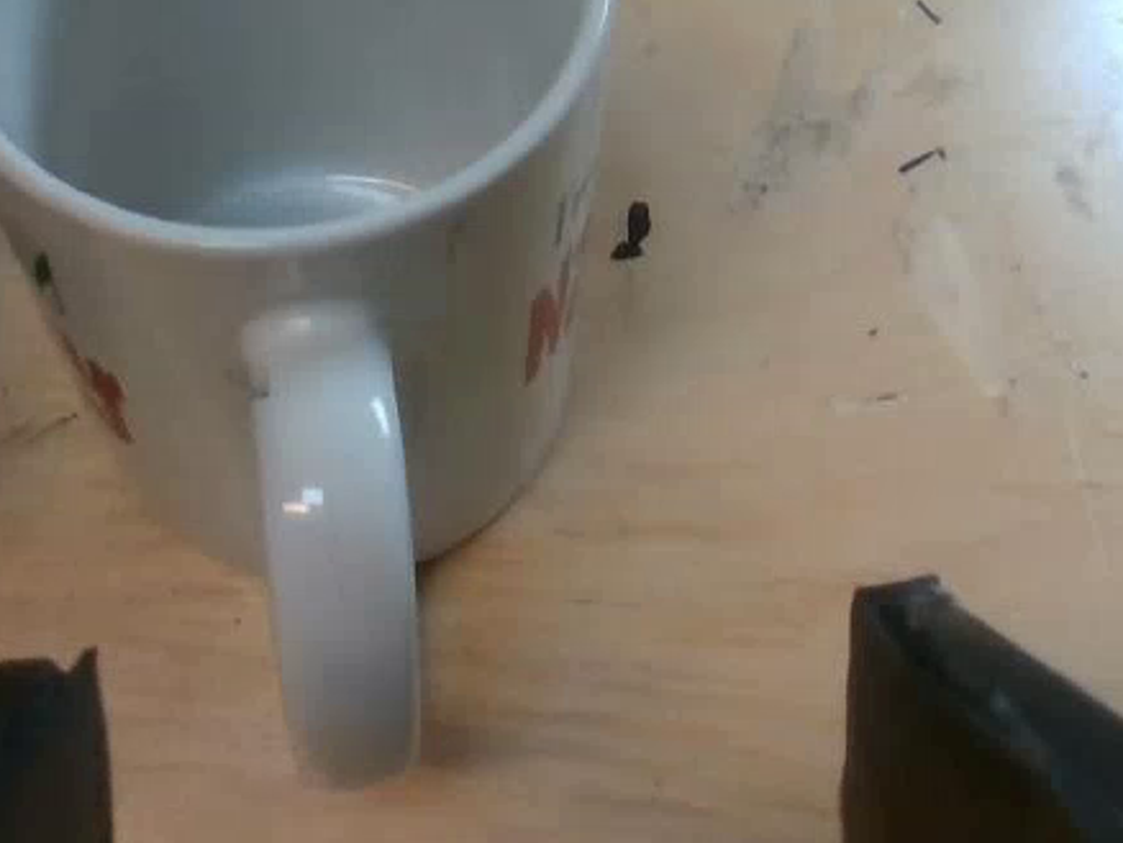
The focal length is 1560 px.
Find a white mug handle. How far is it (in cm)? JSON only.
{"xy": [321, 367], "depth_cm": 17.4}
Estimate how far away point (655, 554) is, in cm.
25.2
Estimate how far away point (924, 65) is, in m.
0.303
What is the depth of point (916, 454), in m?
0.261
